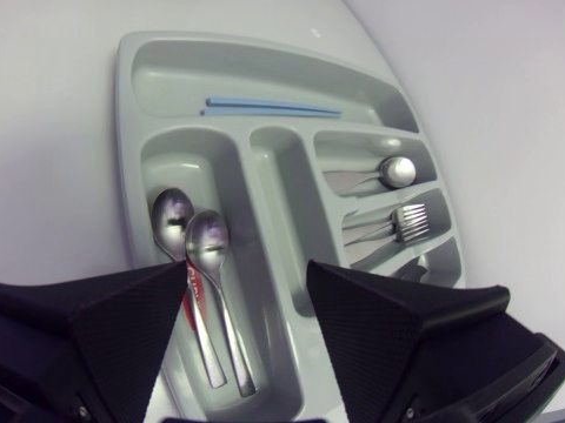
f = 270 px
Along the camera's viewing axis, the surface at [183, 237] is 0.149 metres out.
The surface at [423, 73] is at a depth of 0.484 metres.
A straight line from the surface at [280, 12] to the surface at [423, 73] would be 0.359 metres long.
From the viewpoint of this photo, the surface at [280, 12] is 0.323 metres away.
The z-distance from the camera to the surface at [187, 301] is 0.146 metres.
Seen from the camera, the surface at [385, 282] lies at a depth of 0.073 metres.
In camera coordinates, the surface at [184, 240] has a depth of 0.149 metres.
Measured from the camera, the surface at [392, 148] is 0.308 metres away.
